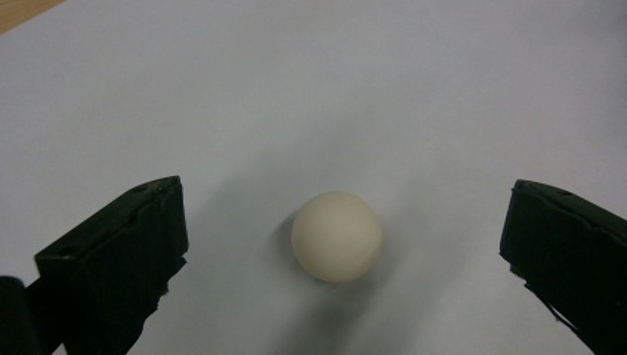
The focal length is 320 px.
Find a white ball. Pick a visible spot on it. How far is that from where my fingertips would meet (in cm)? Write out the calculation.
Where the fingertips would meet: at (340, 199), depth ≈ 11.4 cm
White ball: at (336, 237), depth ≈ 12.9 cm
Ahead = object depth - fingertip depth = 12.9 - 11.4 = 1.5 cm
Right of the fingertips ≈ 0.0 cm
Down from the fingertips ≈ 1.6 cm
Distance = √(ahead² + right² + down²) = √(1.5² + 0.0² + 1.6²) = 2.2 cm
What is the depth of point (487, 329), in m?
0.146
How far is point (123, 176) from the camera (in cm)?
18.0
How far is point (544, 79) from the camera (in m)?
0.211
